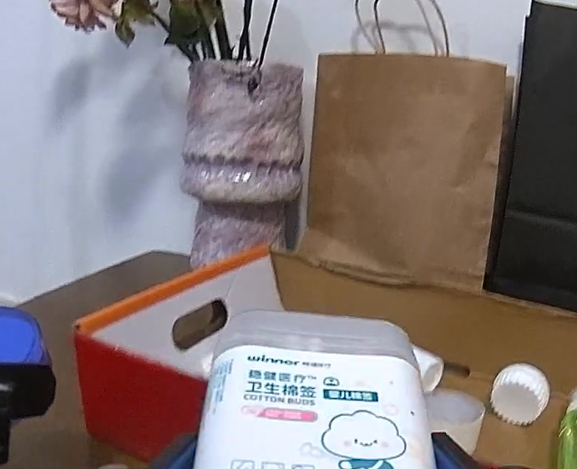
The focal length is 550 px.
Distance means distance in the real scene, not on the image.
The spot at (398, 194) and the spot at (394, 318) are 15.4 cm apart.
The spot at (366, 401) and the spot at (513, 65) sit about 51.8 cm from each other.
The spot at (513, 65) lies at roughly 53.7 cm from the camera.
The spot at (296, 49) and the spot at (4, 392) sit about 58.4 cm from each other.
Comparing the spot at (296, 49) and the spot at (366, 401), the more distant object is the spot at (296, 49).
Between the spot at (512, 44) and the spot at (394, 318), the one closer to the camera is the spot at (394, 318).
